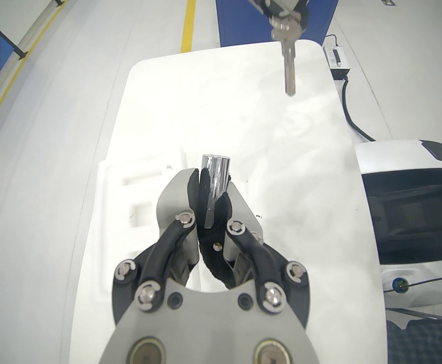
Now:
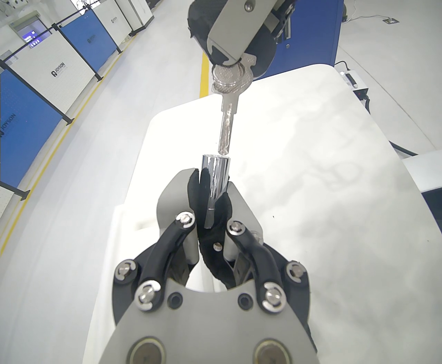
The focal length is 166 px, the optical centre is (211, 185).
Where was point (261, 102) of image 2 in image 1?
[250, 70]
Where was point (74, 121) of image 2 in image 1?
[28, 55]
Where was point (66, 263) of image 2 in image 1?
[33, 217]
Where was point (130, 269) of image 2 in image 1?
on the gripper
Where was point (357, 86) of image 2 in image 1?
[341, 65]
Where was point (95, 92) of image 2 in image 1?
[54, 20]
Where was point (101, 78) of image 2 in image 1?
[62, 2]
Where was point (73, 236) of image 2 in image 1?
[38, 189]
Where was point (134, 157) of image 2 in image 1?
[103, 106]
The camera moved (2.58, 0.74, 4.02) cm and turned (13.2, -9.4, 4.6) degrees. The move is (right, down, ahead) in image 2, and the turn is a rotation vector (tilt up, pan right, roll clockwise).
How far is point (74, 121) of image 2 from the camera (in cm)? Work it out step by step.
Match in image 1: (28, 55)
Lens distortion: too large to triangulate
Depth by eye ≈ 273.0 cm
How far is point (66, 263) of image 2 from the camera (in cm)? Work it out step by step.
Match in image 1: (33, 217)
Lens distortion: too large to triangulate
Depth by eye ≈ 123.0 cm
